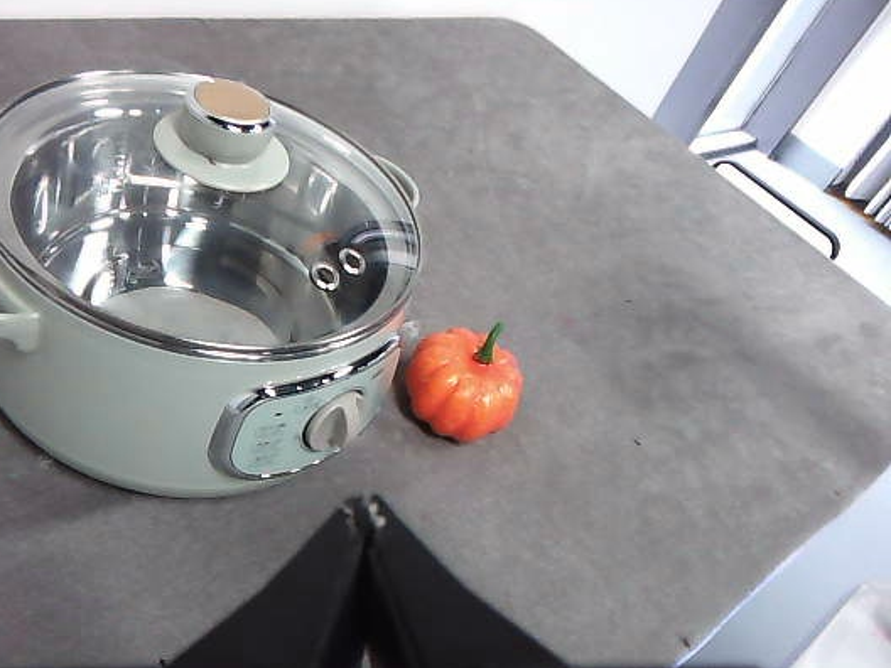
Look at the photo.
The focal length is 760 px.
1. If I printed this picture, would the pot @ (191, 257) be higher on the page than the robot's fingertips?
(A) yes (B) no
A
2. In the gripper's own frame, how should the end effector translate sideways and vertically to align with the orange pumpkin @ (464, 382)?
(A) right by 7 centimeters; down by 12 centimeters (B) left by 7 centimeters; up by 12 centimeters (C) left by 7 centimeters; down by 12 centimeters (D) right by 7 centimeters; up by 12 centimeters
A
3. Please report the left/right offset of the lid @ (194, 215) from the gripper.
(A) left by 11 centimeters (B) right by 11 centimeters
A
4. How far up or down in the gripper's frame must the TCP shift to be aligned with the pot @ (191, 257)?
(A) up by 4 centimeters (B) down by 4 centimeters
B
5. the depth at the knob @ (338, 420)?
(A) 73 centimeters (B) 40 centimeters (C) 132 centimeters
B
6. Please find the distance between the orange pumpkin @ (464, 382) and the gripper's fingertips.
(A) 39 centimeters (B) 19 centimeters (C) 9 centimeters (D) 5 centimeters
A
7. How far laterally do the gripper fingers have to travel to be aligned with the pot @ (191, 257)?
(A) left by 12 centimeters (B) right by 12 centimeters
A
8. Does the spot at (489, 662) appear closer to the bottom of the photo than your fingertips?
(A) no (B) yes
B
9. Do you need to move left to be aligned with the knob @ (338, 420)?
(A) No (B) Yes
B
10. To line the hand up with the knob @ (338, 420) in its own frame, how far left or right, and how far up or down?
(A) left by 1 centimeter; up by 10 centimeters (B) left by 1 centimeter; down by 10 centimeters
B
